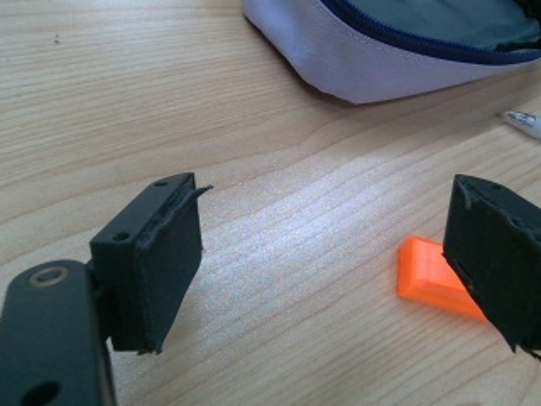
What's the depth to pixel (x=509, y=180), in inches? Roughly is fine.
approximately 7 inches
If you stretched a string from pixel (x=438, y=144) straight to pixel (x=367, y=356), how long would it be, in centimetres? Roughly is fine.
approximately 11 centimetres
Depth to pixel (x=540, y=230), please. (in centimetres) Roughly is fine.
approximately 7 centimetres
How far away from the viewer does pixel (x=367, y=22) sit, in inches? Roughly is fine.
approximately 6 inches
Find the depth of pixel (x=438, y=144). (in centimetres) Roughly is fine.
approximately 18 centimetres
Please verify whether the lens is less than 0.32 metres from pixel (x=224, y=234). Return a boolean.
true
